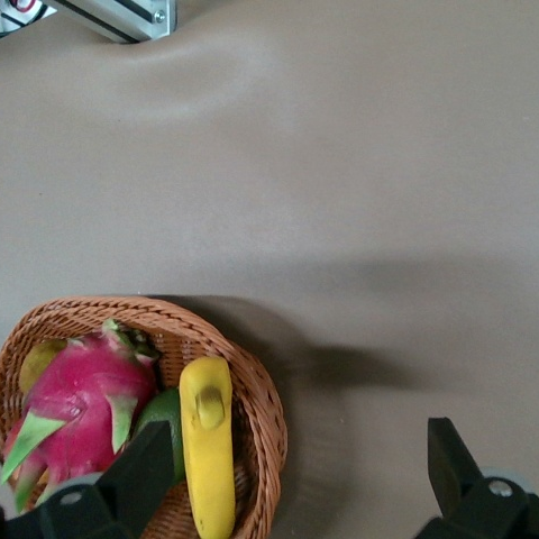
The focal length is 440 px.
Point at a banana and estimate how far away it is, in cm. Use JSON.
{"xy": [206, 384], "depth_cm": 28.6}
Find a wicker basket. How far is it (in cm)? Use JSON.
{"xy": [263, 457], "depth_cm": 31.7}
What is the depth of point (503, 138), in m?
0.31
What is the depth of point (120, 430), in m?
0.35
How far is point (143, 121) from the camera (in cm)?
43.9
